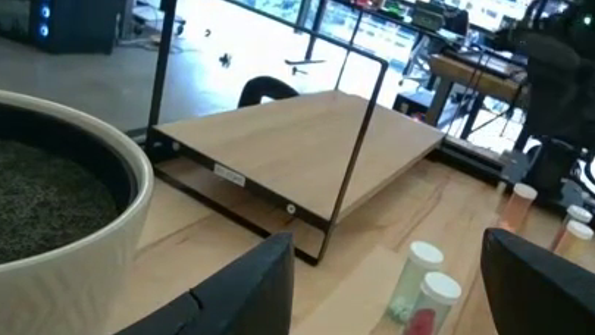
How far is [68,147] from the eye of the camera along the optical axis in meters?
0.22

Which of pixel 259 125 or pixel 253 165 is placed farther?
pixel 259 125

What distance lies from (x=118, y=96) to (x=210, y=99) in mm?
492

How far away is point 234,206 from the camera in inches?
17.92

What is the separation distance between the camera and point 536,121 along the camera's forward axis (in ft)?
1.69

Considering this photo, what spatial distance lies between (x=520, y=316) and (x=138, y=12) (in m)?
3.93

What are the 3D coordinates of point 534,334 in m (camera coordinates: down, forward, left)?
(0.029, 0.078, -0.041)

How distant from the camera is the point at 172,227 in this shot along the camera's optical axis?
406 millimetres

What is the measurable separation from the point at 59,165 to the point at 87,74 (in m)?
2.93

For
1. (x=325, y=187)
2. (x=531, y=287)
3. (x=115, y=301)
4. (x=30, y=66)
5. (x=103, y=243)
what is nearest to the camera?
(x=531, y=287)

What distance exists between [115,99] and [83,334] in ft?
8.81

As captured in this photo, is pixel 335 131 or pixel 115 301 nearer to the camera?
pixel 115 301

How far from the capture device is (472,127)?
2964mm

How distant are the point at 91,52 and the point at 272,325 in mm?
3535

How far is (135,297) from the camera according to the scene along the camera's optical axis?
0.32m

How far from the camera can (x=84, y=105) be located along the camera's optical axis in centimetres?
248.9

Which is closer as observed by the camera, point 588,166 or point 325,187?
point 325,187

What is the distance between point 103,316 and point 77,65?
122.74 inches

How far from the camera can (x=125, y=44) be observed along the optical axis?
11.706 feet

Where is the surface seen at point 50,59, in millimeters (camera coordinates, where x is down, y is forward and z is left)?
(-634, 2933, 1439)

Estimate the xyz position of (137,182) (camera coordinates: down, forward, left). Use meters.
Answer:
(0.006, 0.191, 0.061)

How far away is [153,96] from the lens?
1.494 ft

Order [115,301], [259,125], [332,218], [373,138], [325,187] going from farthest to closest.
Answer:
[373,138], [259,125], [325,187], [332,218], [115,301]
